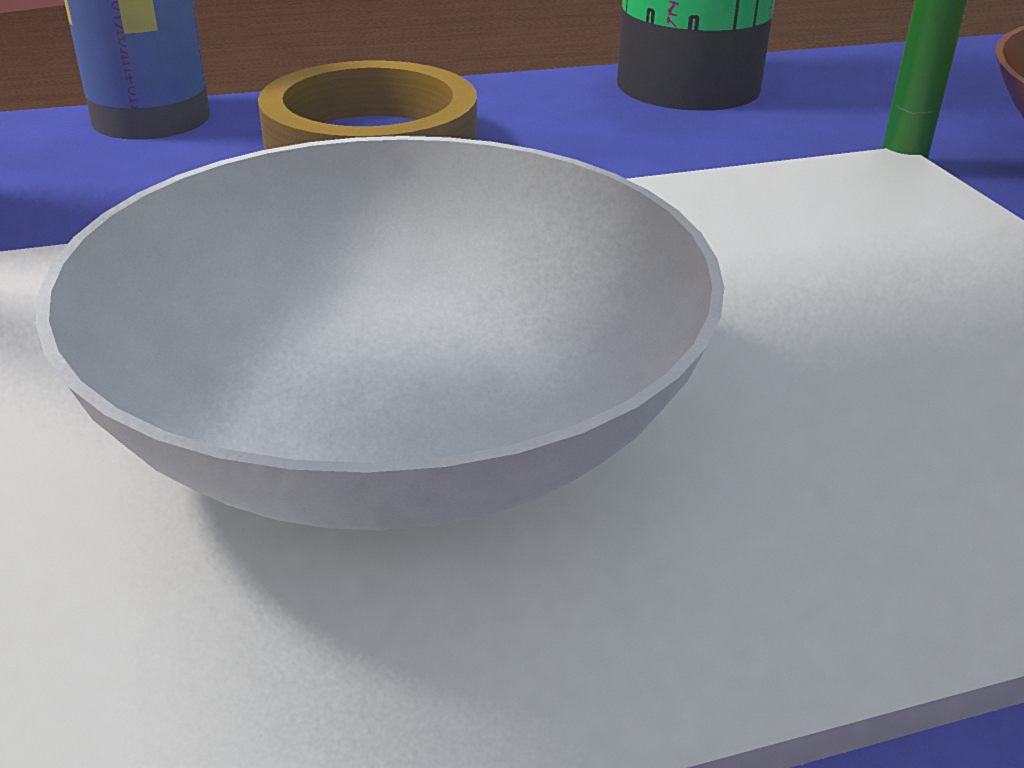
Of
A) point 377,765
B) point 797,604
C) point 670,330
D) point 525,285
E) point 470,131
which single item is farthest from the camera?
point 470,131

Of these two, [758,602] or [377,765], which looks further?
[758,602]

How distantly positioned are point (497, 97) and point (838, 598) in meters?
0.37

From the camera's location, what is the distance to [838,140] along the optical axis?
0.51 meters

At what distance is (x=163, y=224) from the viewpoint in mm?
310

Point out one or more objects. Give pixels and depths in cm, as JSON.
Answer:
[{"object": "bowl", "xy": [381, 326], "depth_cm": 33.4}]

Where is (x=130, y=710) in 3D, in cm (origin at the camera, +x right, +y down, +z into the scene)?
(-7.8, 6.7, 21.9)

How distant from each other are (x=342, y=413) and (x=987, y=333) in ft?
0.68

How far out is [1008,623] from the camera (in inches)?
9.53

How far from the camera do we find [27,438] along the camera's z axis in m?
0.29

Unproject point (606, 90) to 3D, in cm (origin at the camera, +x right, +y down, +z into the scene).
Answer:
(5.0, -15.4, 55.9)

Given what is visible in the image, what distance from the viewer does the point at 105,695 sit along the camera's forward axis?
22.2cm

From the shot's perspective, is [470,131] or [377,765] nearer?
[377,765]

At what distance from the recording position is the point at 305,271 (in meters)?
0.34

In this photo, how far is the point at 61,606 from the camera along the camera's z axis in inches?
9.52

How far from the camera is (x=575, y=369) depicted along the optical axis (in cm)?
30.8

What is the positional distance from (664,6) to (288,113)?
0.19 metres

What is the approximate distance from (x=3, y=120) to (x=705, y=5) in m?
0.34
